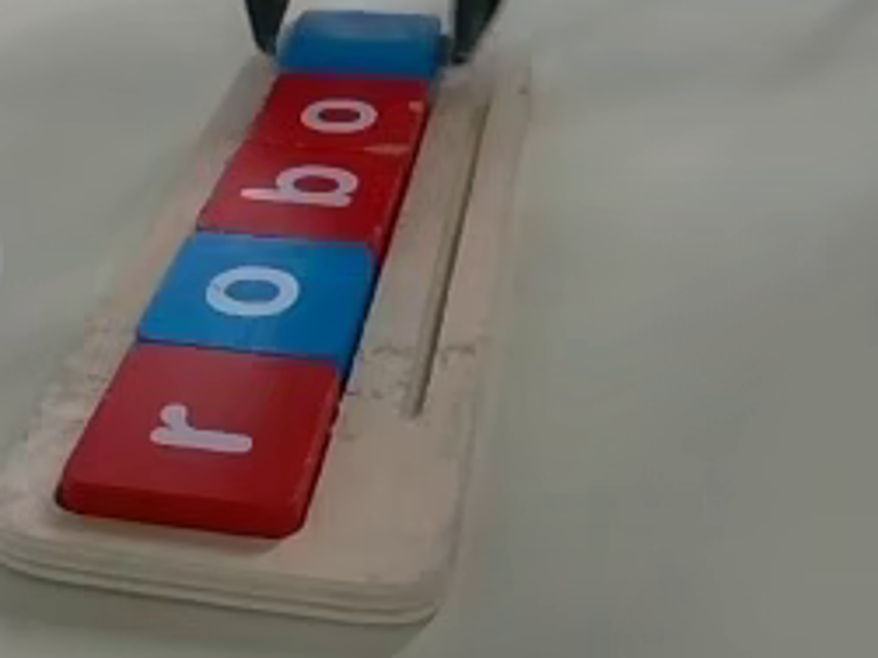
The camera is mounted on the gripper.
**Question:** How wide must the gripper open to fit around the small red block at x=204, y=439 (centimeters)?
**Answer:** Best guess: 3.1 centimeters.

